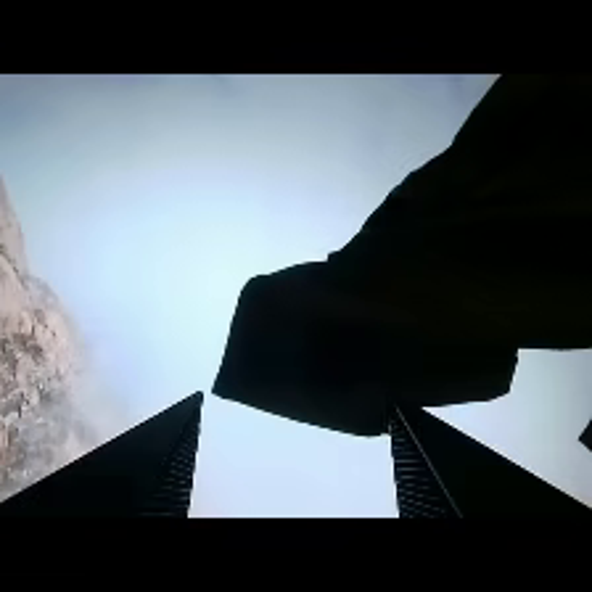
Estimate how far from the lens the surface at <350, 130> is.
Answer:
~461 millimeters
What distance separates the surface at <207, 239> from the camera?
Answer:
~456 millimeters
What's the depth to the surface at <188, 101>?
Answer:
~469 millimeters
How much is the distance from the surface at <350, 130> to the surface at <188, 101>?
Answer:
~121 millimeters
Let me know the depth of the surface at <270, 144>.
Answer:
~463 millimeters
